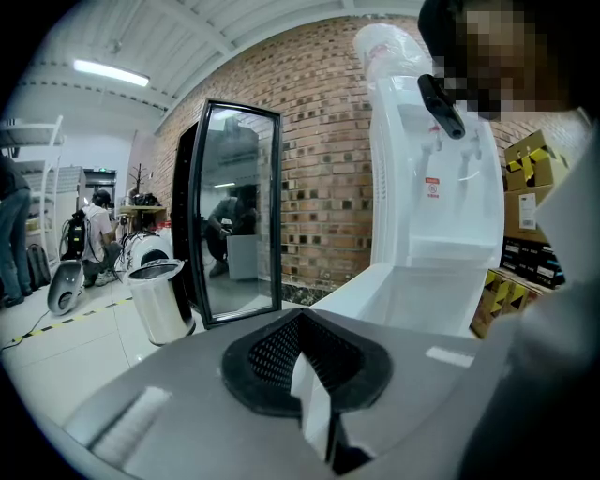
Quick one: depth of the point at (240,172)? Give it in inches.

21.8 in.

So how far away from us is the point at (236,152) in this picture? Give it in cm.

52.9 cm.

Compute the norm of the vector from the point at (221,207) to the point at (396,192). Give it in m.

0.586 m.

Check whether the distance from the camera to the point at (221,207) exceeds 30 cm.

Yes.

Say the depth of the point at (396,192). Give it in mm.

230 mm.

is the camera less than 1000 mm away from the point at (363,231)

Yes.

